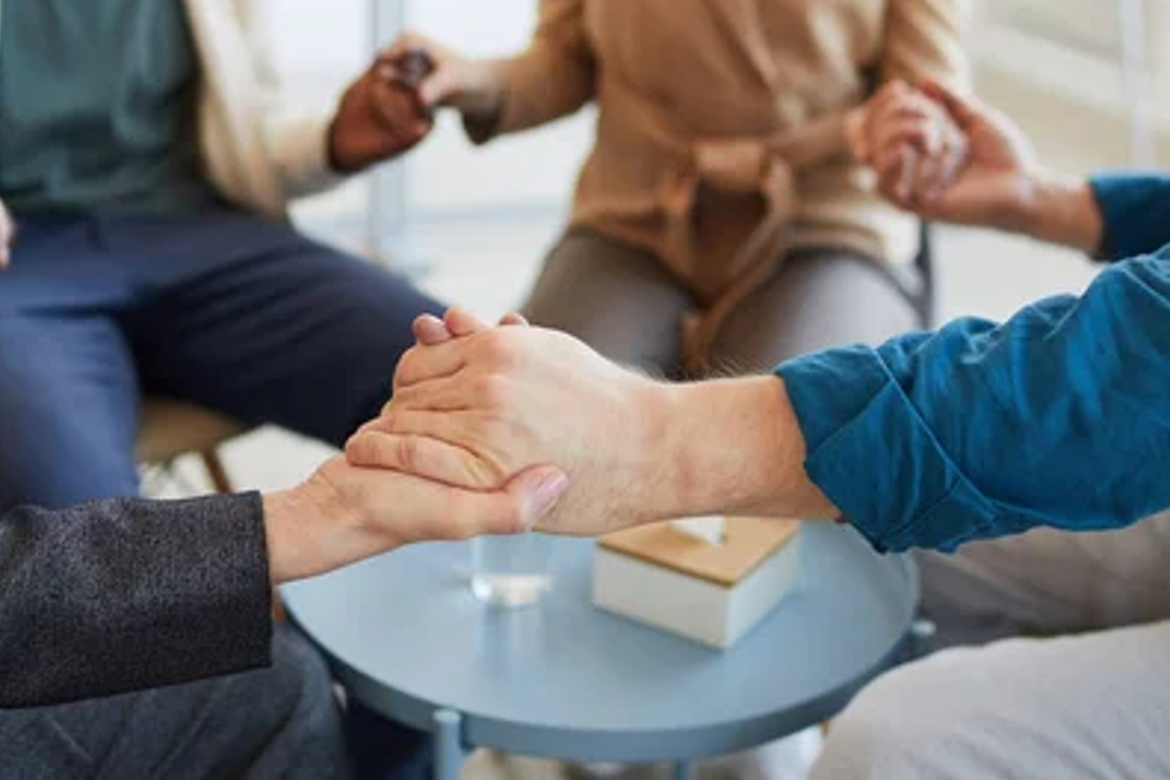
From the camera, how far is the spot at pixel (675, 51)?

2.67 meters

How far away from the viewer does the small wooden box sit?

2.11 meters

What depth does the camera see the box lid at?

2.13 meters

Need depth of the spot at pixel (681, 610) from the camera.

2.14 meters

what is distance of the spot at pixel (624, 657) to the camera

2.12 meters

Depth of the spot at pixel (1023, 707) from the viewer?

1.95 meters

